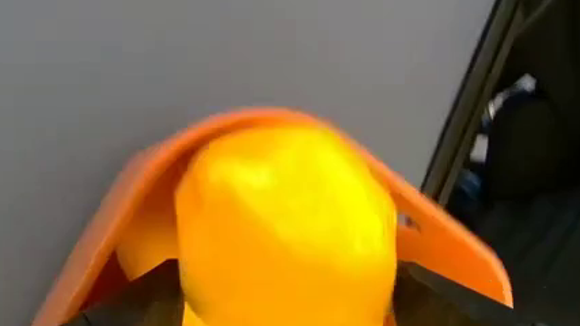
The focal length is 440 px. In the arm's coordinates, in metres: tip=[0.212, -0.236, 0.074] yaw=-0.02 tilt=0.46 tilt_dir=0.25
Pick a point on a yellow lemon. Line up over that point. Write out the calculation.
Yellow lemon: at (285, 241)
Going straight down, the gripper lands at: (275, 279)
Offset right in the image ≈ -0.009 m (measured parallel to the ground, though from here the point appears right of the landing spot)
Offset up in the image ≈ 0.017 m
Image right, in the arm's axes = (cos(yaw), sin(yaw)) = (cos(-0.02), sin(-0.02)) = (1.000, -0.020)
Image up, in the arm's axes = (-sin(yaw), cos(yaw)) = (0.020, 1.000)
Move = offset right × image right + offset up × image up = -0.009 × (1.000, -0.020) + 0.017 × (0.020, 1.000) = (-0.009, 0.017) m
Target = tip + move = (0.212, -0.236) + (-0.009, 0.017) = (0.203, -0.219) m
Distance to move = √((-0.009)² + 0.017²) = 0.019 m
Lined up before moving (within 0.02 m)? 0.019 < 0.02, so yes
